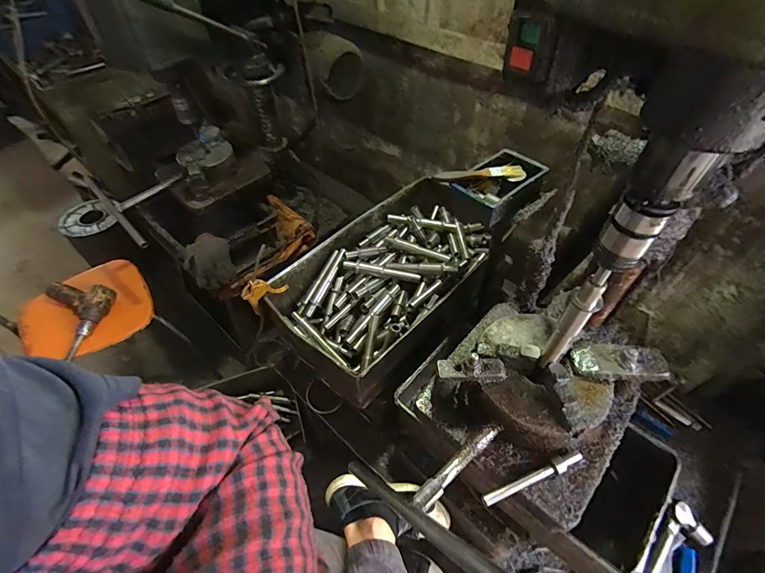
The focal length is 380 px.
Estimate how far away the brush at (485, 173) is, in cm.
64.7
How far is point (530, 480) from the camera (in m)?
0.516
